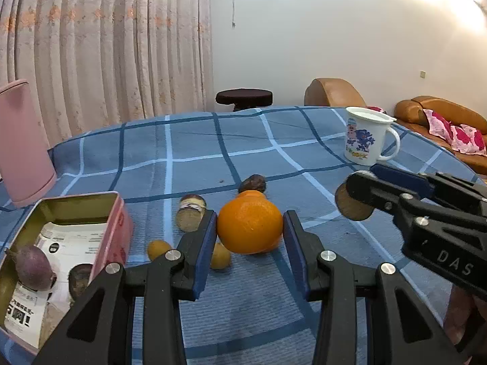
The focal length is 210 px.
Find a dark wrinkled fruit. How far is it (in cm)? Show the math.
Position in the image: (253, 183)
Opposite edges: (240, 183), (266, 183)
Apparent size = 266 − 240 = 26 px
True size ≈ 3.4 cm
Depth = focal length × true size / apparent size = 210 × 3.4 / 26 = 27.5 cm
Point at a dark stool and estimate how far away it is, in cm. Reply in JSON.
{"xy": [244, 97], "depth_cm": 203.3}
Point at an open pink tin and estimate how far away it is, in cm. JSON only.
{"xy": [110, 227], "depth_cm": 15.8}
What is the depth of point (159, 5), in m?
1.252
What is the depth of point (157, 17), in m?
1.292
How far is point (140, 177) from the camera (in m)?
0.318
